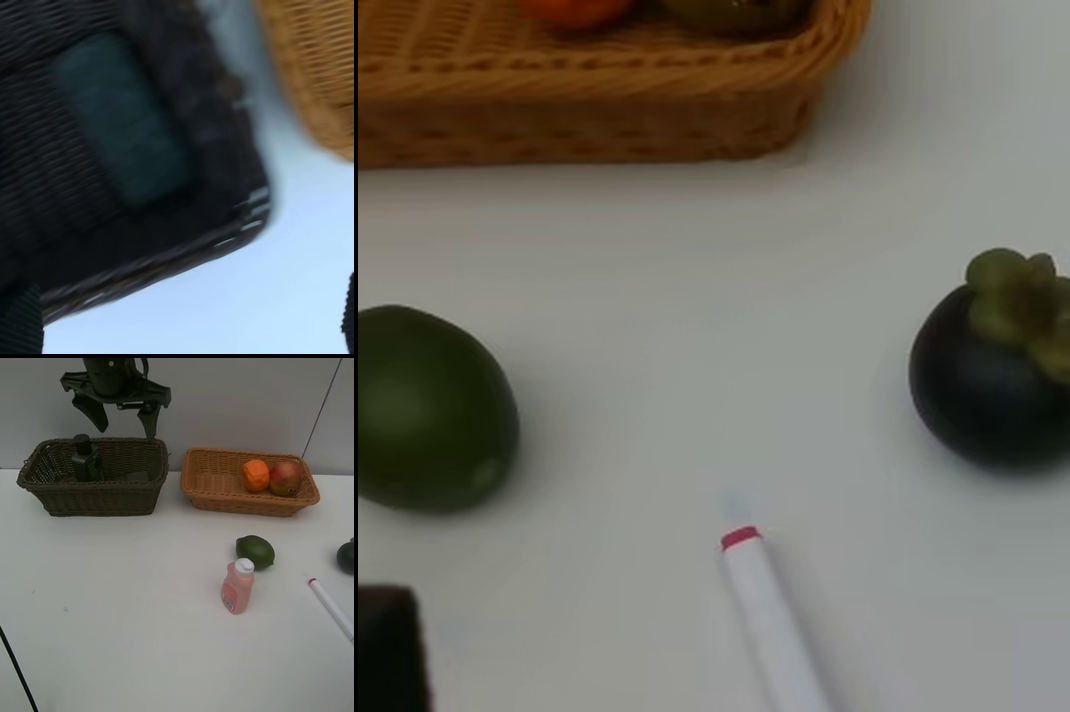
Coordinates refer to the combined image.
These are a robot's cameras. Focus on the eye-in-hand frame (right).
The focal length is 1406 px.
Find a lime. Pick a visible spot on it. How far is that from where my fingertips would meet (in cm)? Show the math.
Where the fingertips would meet: pixel (970, 652), depth ≈ 12.0 cm
Lime: pixel (408, 404), depth ≈ 40.6 cm
Forward = object depth - fingertip depth = 40.6 - 12.0 = 28.6 cm
Right of the fingertips ≈ -15.0 cm
Down from the fingertips ≈ 0.2 cm
Total distance = √(forward² + right² + down²) = √(28.6² + (-15.0)² + 0.2²) = 32.3 cm
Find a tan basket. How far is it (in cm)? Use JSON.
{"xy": [522, 108], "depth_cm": 50.3}
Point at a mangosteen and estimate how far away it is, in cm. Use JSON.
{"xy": [1015, 364], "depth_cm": 40.3}
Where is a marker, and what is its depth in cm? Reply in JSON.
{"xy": [794, 654], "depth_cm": 38.7}
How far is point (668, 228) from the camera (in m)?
0.518
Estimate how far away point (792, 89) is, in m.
0.493
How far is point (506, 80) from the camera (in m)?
0.480
